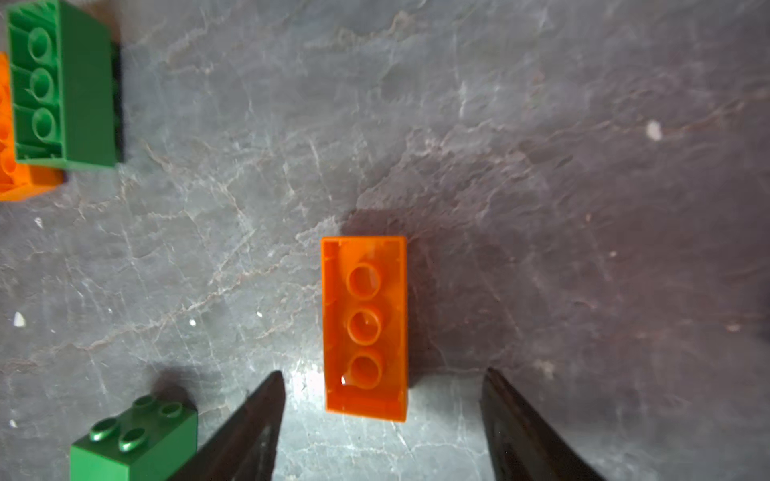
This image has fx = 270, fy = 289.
With x increasing to the right across the image, is the x-coordinate of the orange brick at pixel (x=362, y=263) less than that of the green brick at pixel (x=140, y=445)? -> no
If the green brick at pixel (x=140, y=445) were nudged slightly to the right from the camera's view, would the green brick at pixel (x=140, y=445) and the orange brick at pixel (x=362, y=263) end up closer together or further apart? -> closer together
If this image loads line by line from the top down, which of the green brick at pixel (x=140, y=445) or the orange brick at pixel (x=362, y=263) appears on screen first? -> the orange brick
